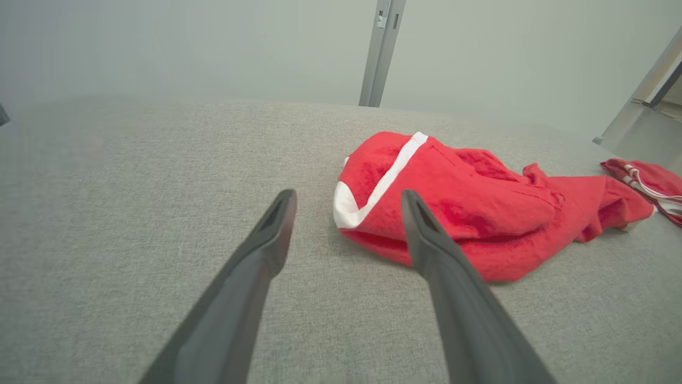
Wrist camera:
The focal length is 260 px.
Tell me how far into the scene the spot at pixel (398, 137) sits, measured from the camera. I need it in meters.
0.251 meters
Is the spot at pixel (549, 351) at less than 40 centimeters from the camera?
Yes
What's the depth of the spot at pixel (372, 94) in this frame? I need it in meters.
0.766 meters
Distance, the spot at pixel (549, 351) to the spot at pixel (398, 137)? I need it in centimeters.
20.3 centimeters
